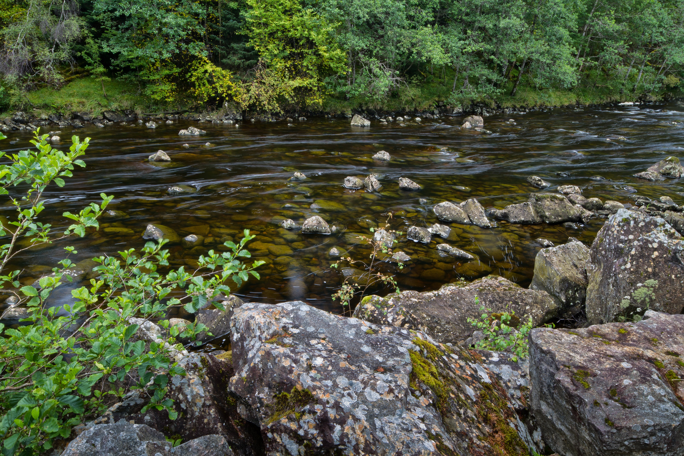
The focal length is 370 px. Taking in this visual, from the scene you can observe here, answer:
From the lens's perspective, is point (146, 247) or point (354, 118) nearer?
point (146, 247)

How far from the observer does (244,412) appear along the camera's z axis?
2457mm

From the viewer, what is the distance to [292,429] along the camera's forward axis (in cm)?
214

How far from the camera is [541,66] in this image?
2769cm

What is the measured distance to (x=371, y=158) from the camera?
1488 centimetres

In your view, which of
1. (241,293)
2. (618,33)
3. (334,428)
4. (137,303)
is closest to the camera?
(334,428)

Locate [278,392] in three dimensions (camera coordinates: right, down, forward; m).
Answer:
(-0.40, 1.04, 2.32)

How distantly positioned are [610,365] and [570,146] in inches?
684

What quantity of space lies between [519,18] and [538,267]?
27.3m

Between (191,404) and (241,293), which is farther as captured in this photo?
(241,293)

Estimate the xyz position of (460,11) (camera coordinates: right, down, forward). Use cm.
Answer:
(853, -1557, 2628)

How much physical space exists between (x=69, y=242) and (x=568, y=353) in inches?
340

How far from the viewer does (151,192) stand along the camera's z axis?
1060 cm

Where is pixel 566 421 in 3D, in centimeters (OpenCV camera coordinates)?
(153, 132, 249)

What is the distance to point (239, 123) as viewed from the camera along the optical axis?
2178 cm

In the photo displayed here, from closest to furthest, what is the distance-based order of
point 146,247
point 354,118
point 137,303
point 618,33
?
point 146,247
point 137,303
point 354,118
point 618,33

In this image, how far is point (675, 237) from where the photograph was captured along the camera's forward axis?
4.46 metres

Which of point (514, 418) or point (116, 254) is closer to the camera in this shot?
point (514, 418)

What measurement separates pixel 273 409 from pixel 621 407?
7.20ft

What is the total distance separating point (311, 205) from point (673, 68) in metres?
48.3

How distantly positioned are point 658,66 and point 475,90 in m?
28.0

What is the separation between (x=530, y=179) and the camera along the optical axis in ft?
39.1

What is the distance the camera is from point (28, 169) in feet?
7.66
